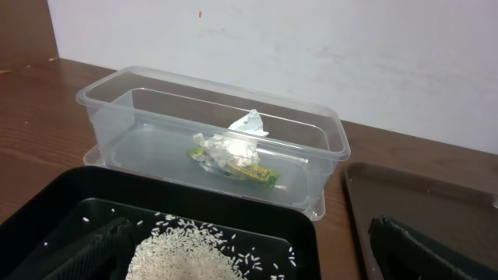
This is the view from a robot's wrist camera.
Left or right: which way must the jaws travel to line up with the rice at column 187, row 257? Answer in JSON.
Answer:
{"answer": "left"}
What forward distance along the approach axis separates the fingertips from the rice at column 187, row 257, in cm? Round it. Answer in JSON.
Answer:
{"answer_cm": 10}
